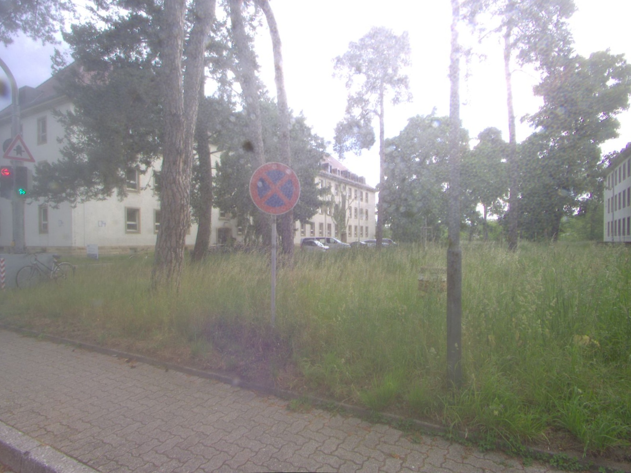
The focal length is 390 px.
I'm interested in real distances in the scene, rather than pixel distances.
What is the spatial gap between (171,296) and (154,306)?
0.45 meters

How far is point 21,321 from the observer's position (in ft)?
19.8

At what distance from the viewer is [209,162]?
17725 mm

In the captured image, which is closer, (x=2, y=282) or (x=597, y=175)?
(x=2, y=282)

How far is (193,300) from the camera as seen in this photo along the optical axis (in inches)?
217

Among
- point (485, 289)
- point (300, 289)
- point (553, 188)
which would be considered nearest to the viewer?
point (485, 289)

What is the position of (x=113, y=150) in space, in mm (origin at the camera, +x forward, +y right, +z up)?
(9168, -4910, 2002)

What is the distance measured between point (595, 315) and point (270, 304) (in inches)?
149

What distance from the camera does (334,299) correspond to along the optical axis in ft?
15.5

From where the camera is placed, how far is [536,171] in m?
44.6

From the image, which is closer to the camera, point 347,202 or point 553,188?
point 553,188

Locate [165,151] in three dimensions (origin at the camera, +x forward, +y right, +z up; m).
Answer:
(6.99, -2.77, 1.51)

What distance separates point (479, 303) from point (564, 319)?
0.77 meters

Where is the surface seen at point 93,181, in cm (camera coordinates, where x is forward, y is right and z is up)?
(1481, -877, 209)

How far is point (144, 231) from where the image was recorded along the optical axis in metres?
33.9

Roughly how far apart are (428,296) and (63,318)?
18.6ft

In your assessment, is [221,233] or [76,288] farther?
[221,233]

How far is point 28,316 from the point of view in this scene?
247 inches

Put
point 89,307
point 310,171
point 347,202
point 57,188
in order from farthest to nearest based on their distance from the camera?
1. point 347,202
2. point 310,171
3. point 57,188
4. point 89,307

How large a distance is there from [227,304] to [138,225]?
105ft

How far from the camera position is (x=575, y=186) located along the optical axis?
1687 inches

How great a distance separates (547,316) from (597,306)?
92cm

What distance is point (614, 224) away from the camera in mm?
59514
